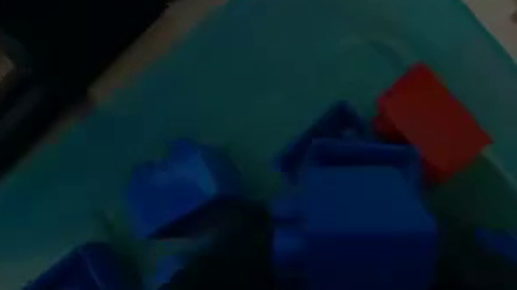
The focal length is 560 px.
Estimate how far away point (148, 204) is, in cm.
18.8
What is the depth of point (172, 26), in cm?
22.8
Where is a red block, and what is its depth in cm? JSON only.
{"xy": [432, 122], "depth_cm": 16.5}
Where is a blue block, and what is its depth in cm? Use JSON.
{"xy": [359, 237], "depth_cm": 7.8}
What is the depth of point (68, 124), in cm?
22.5
